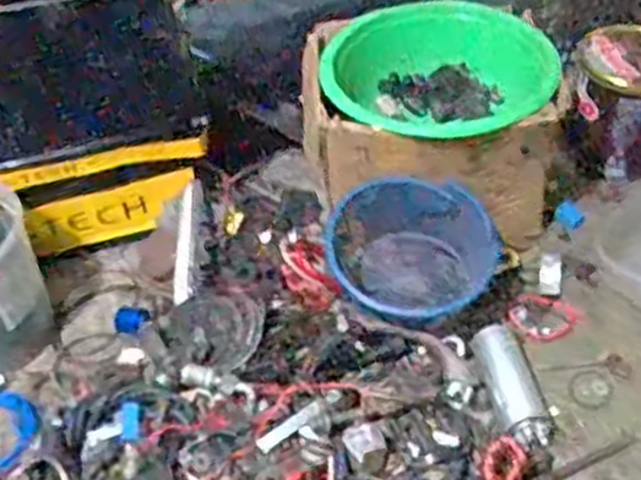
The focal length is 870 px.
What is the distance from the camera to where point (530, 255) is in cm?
107.0

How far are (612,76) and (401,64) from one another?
0.29 m

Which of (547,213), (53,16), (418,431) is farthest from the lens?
(547,213)

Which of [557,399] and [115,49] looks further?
[115,49]

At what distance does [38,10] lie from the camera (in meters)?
1.01

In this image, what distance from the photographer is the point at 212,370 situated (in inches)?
38.04

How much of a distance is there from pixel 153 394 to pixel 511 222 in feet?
1.53

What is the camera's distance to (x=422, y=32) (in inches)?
43.13

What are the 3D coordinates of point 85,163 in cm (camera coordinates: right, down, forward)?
(-27.8, -9.1, 107.9)

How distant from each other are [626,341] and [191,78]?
0.60 meters

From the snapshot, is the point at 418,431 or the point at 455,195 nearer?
the point at 418,431

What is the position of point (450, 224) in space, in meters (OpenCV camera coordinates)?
(0.155, -0.018, 1.028)

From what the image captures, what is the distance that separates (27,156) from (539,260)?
24.45 inches

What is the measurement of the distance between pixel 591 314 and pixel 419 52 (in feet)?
1.28

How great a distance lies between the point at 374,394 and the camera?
91.4 centimetres

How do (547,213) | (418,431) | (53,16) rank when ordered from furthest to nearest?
(547,213) > (53,16) > (418,431)

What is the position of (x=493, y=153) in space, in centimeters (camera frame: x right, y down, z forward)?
(20.2, -10.1, 100.8)

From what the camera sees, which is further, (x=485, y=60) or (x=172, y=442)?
(x=485, y=60)

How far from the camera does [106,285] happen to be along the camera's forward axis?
1.10 metres

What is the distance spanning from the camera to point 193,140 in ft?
3.60

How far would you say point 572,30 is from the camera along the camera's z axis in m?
1.15

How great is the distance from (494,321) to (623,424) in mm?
186

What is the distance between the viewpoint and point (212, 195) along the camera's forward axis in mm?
1092
